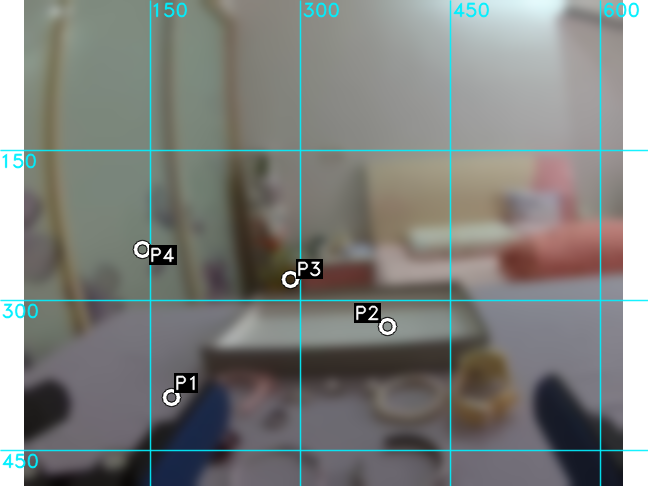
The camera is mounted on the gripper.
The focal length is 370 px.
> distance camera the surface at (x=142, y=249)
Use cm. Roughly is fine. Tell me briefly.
141 centimeters or so.
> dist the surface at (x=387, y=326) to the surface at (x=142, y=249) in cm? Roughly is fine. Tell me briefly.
127 centimeters
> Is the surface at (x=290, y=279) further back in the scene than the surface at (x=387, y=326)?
Yes.
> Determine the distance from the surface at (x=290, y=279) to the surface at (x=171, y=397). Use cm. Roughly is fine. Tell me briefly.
Looks like 204 centimeters.
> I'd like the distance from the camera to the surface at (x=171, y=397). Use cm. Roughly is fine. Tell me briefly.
It's about 36 centimeters away.
